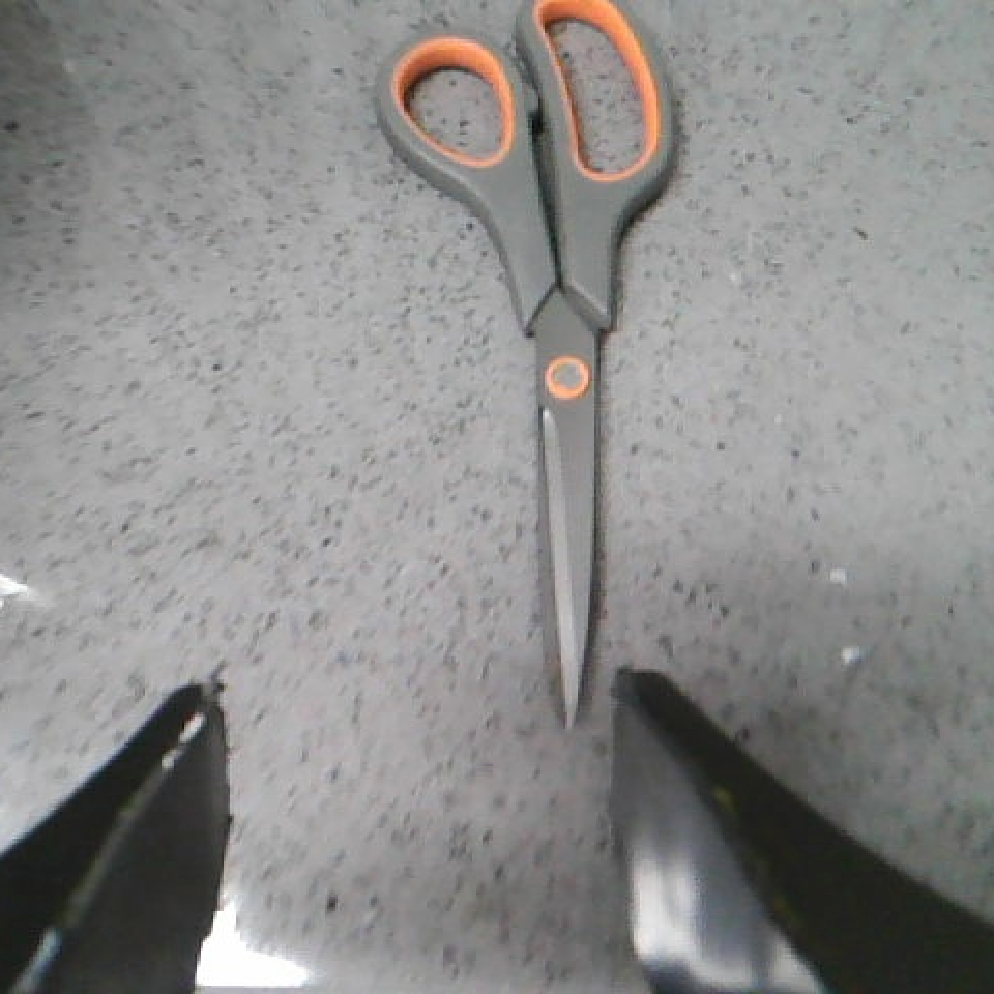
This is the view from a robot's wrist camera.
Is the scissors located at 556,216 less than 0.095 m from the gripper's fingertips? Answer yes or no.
no
